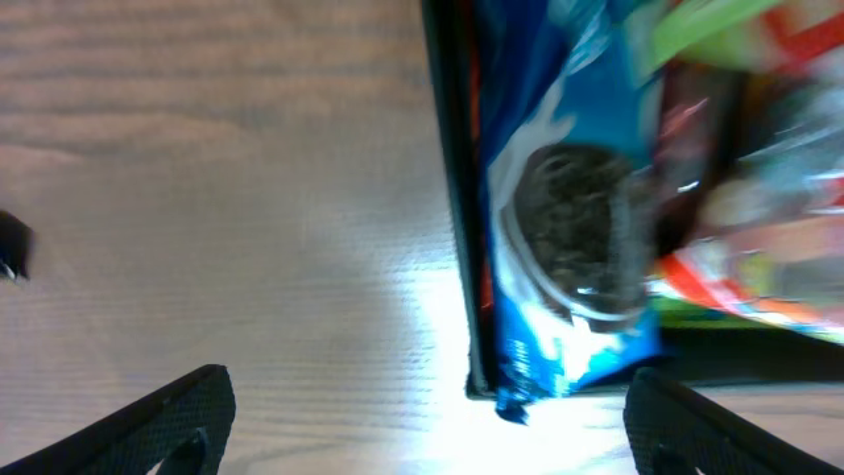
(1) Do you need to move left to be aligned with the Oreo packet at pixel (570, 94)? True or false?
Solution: False.
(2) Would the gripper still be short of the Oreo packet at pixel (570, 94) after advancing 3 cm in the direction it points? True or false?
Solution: False.
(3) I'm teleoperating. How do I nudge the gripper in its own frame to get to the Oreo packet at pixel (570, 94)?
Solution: Right: 2.9 cm, up: 6.1 cm and forward: 1.6 cm.
